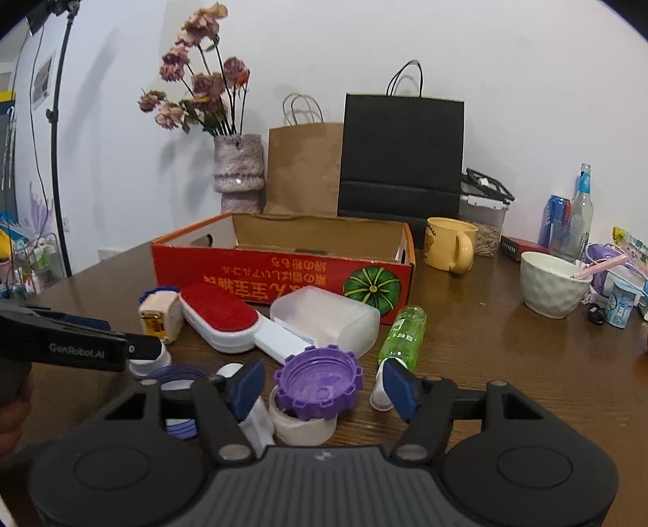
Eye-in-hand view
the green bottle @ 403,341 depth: 24.2 centimeters
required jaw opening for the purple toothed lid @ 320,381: 5.2 centimeters
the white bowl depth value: 31.4 centimeters
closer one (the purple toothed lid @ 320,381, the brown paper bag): The purple toothed lid
